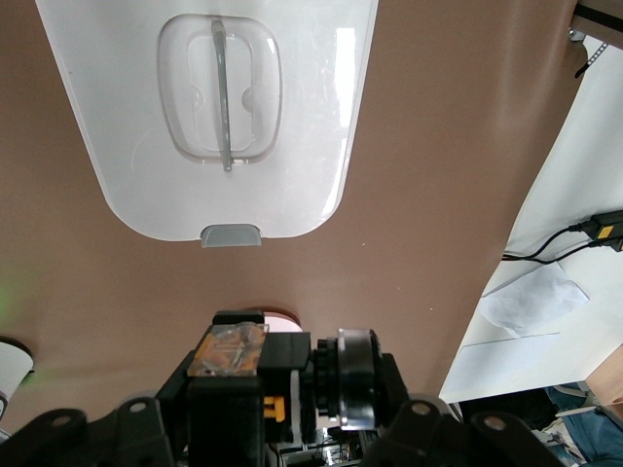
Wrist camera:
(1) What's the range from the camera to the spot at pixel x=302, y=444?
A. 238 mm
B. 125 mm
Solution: B.
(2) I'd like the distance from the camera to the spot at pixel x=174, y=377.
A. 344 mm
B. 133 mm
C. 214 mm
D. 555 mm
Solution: B.
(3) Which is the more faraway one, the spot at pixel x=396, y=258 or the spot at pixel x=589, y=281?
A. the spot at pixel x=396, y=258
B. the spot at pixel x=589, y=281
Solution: B.
